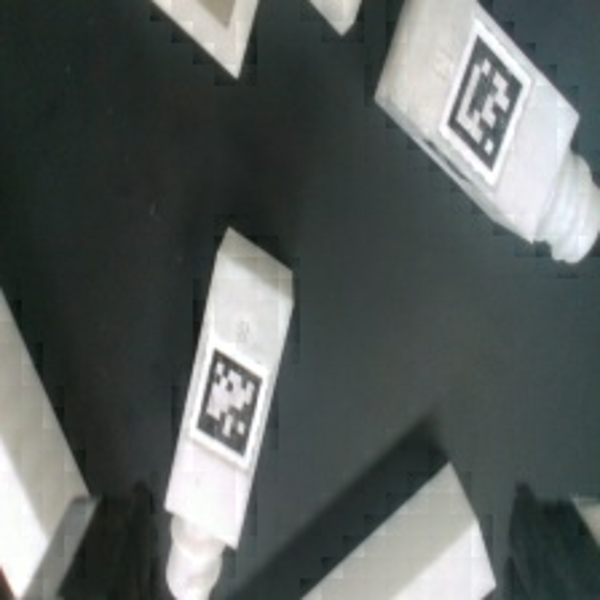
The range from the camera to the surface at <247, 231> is 181 millimeters.
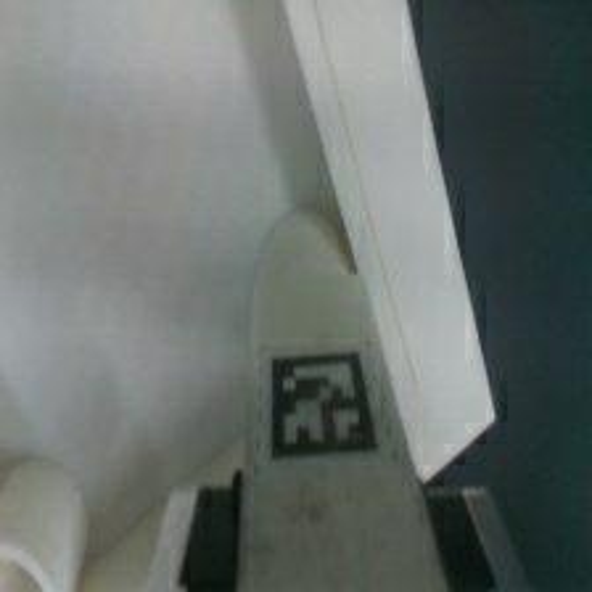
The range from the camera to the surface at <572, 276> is 157 millimeters.
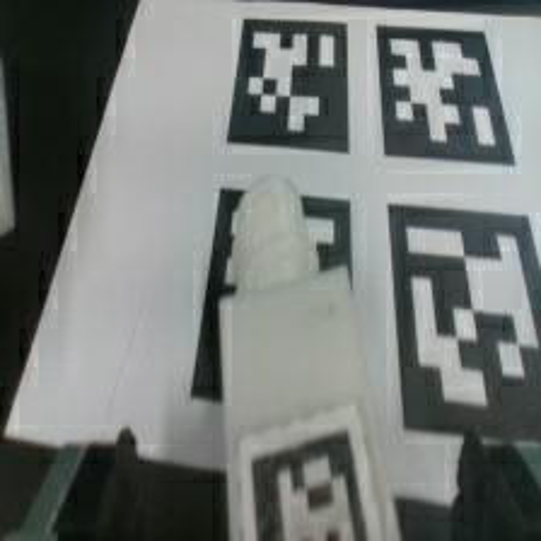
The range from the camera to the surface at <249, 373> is 80 millimeters.
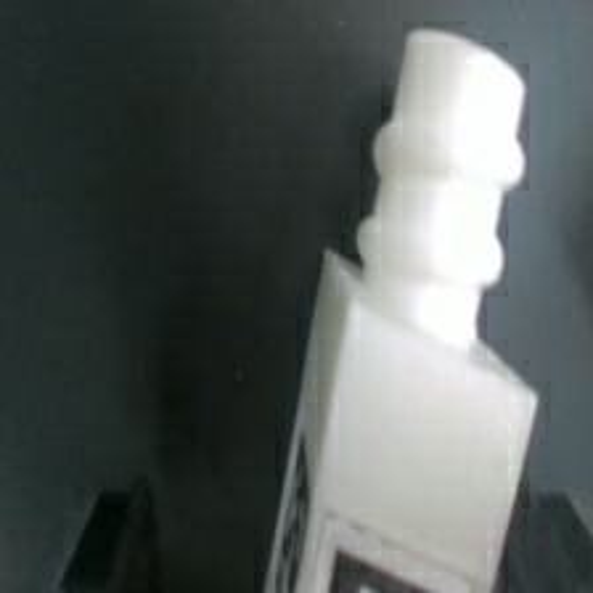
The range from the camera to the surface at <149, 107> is 84 millimeters.
